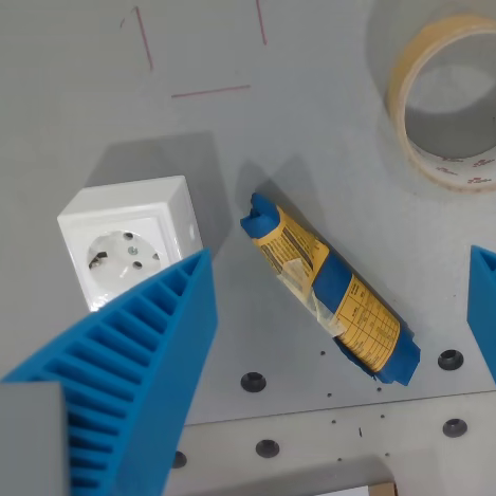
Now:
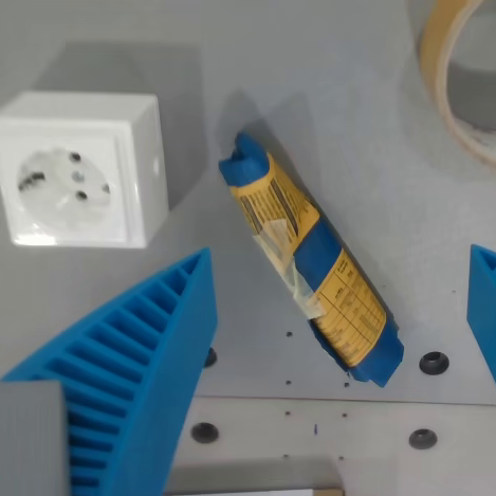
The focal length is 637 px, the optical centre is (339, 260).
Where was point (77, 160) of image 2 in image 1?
[130, 237]
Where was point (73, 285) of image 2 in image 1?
hidden
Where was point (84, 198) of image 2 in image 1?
[139, 266]
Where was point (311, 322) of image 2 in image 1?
[335, 339]
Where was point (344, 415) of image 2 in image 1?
[382, 416]
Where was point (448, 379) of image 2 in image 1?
[465, 371]
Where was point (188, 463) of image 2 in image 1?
[258, 477]
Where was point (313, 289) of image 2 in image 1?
[332, 311]
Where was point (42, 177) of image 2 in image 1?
[105, 255]
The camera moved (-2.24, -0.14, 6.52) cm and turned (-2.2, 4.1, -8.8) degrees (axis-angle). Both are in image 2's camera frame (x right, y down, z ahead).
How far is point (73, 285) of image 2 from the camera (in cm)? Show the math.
Same point in image 1: hidden, so can't triangulate
Depth ≈ 35.7 cm
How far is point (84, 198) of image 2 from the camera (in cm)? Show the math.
Same point in image 1: (139, 266)
Lens distortion: small
Without the rotation = (139, 266) rotated by (2.2, -4.1, 8.8) degrees = (91, 206)
Shift in y = 206 - 198 = 8 px, too small to triangulate
Depth ≈ 30.2 cm
